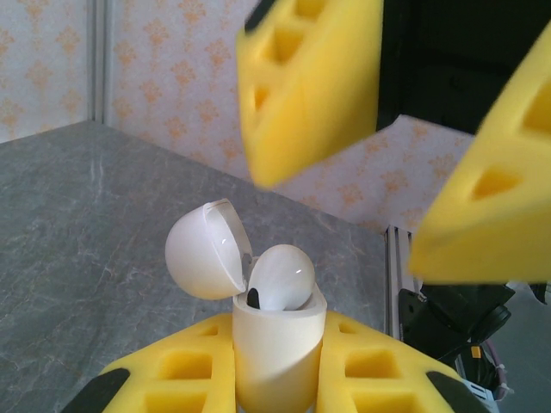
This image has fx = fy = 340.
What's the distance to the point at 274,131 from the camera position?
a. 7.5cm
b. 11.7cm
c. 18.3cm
a
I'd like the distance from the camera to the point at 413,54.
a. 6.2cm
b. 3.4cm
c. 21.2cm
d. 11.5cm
d
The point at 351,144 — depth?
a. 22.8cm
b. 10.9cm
b
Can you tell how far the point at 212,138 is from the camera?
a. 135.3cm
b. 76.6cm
b
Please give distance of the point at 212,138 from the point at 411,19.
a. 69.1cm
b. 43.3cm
a
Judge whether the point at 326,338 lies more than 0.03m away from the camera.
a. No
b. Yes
b
